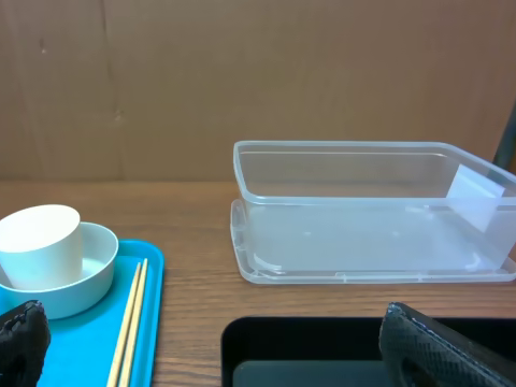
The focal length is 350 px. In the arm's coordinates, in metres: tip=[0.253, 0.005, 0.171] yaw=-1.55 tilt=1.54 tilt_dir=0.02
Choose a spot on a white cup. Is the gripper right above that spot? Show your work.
White cup: pixel (34, 247)
Where the gripper would land: below the image
Error right in the image ≈ -0.152 m
Error up in the image ≈ 0.174 m
Image right, in the arm's axes = (cos(yaw), sin(yaw)) = (cos(-1.55), sin(-1.55)) = (0.021, -1.000)
Image up, in the arm's axes = (-sin(yaw), cos(yaw)) = (1.000, 0.021)
Move = error right × image right + error up × image up = -0.152 × (0.021, -1.000) + 0.174 × (1.000, 0.021) = (0.171, 0.156) m
New position = tip + move = (0.253, 0.005) + (0.171, 0.156) = (0.424, 0.161) m
Length of the move = √(0.171² + 0.156²) = 0.231 m
Lined up (within 0.02 m)? 0.231 ≥ 0.02, so no
